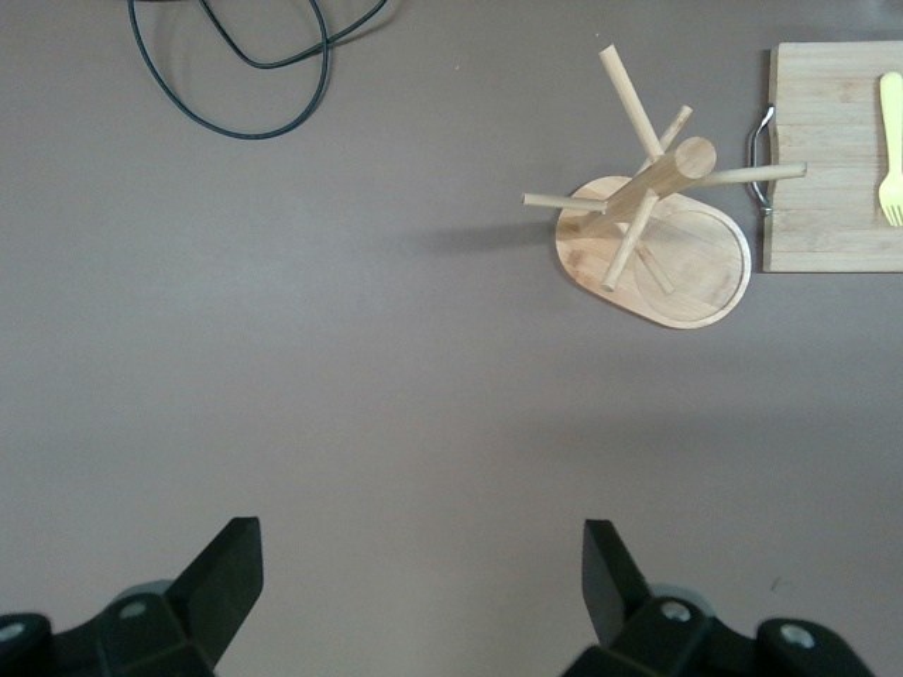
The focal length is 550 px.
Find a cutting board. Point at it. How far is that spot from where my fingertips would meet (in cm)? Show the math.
Where the fingertips would meet: pixel (421, 551), depth ≈ 16.4 cm
Cutting board: pixel (826, 226), depth ≈ 58.3 cm
Forward = object depth − fingertip depth = 58.3 − 16.4 = 41.9 cm
Right of the fingertips ≈ 40.8 cm
Down from the fingertips ≈ -18.9 cm
Distance = √(forward² + right² + down²) = √(41.9² + 40.8² + (-18.9)²) = 61.5 cm
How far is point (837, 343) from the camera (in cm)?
60.8
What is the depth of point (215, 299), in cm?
62.2
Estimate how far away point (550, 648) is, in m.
0.641
